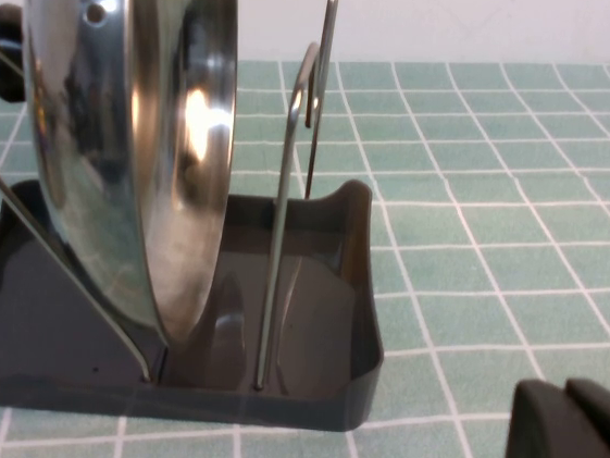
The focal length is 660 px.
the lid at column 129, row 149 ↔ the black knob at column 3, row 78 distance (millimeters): 116
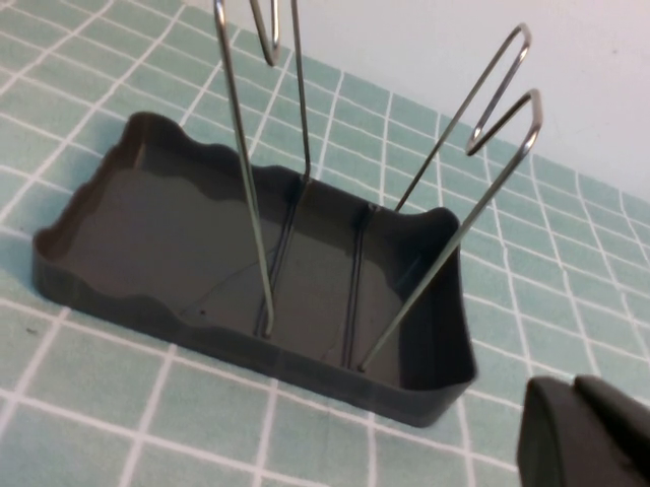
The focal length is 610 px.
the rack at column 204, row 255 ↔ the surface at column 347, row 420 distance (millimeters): 114
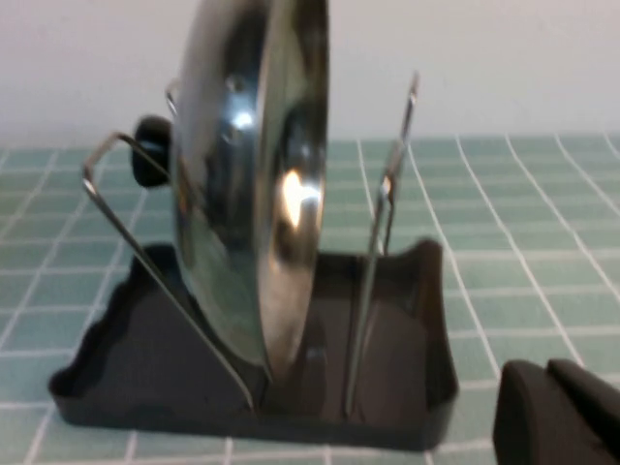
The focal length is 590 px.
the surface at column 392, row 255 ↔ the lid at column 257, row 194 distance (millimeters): 227
